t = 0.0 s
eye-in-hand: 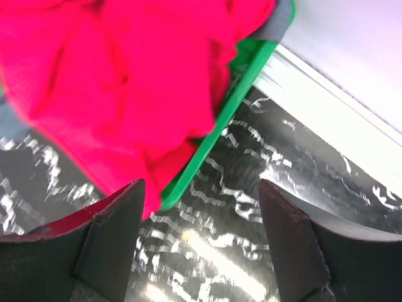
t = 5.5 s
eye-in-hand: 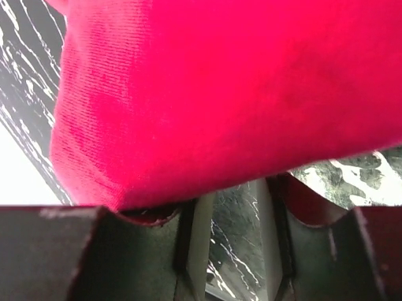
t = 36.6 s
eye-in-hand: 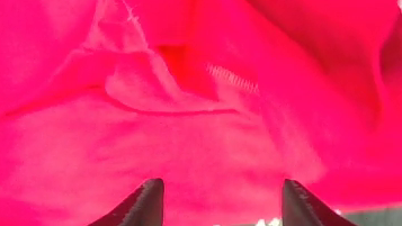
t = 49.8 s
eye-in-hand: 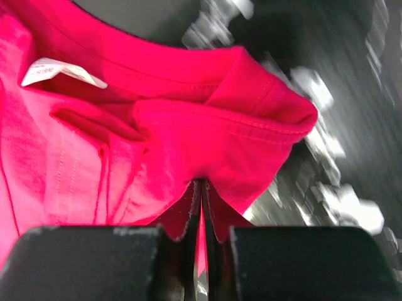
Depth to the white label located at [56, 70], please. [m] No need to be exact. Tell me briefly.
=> 0.13 meters, roughly.
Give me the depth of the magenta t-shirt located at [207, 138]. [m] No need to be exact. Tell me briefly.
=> Maybe 0.13 meters.
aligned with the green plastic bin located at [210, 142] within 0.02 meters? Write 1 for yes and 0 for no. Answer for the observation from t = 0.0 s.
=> 0
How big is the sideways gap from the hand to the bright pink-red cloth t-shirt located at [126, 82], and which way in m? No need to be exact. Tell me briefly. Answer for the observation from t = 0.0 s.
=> Around 0.07 meters to the left.
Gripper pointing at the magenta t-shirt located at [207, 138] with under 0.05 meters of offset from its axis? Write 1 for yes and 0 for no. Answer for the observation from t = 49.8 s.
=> 1
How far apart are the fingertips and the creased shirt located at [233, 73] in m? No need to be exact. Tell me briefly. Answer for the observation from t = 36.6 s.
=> Distance is 0.11 meters.
